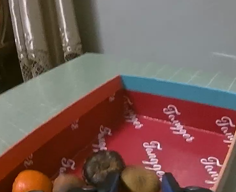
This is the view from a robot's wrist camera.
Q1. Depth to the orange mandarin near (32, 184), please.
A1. approximately 18.3 cm

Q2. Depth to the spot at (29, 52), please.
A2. approximately 68.2 cm

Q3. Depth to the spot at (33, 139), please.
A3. approximately 21.7 cm

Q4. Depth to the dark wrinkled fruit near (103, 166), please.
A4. approximately 20.8 cm

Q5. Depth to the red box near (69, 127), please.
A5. approximately 25.5 cm

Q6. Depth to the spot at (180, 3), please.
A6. approximately 49.7 cm

